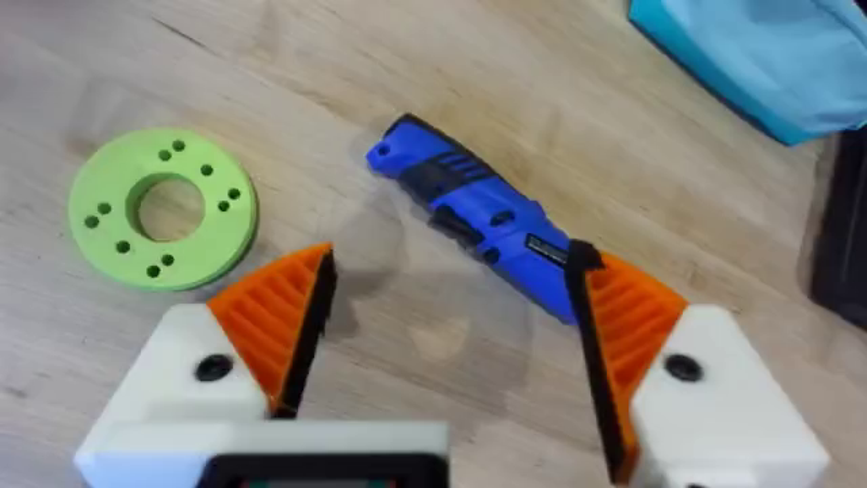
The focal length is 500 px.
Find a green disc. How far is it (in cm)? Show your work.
Pixel: (152, 156)
Edge pixels: (163, 129), (163, 289)
Apparent size = 289 - 129 = 160 px
Physical size ≈ 8.6 cm
Distance = focal length × physical size / apparent size = 500 × 8.6 / 160 = 26.9 cm
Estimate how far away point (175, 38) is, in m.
0.292
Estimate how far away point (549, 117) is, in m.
0.373
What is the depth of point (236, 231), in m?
0.273
